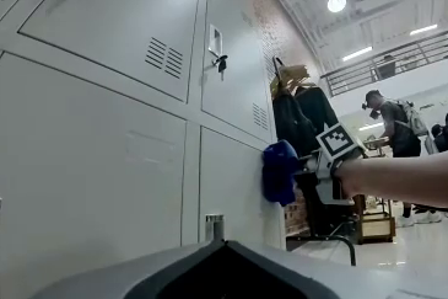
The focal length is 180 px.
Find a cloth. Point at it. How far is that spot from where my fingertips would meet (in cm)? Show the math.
Where the fingertips would meet: at (235, 239), depth ~ 11.0 cm
Cloth: at (279, 171), depth ~ 41.0 cm
Ahead = object depth - fingertip depth = 41.0 - 11.0 = 30.0 cm
Right of the fingertips ~ 12.0 cm
Down from the fingertips ~ -1.3 cm
Distance = sqrt(ahead**2 + right**2 + down**2) = sqrt(30.0**2 + 12.0**2 + (-1.3)**2) = 32.3 cm
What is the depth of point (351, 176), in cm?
31.5
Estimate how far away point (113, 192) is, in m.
0.183
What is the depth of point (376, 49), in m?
3.490
